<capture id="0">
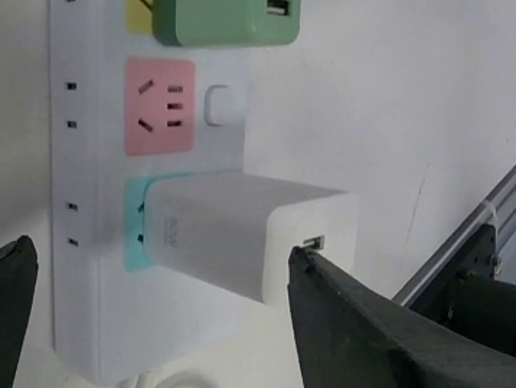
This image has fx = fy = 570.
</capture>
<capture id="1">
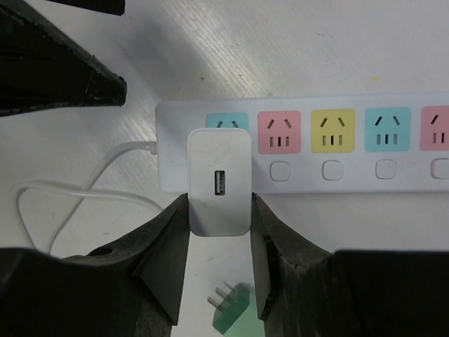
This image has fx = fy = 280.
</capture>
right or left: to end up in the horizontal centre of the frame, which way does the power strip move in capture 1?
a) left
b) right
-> a
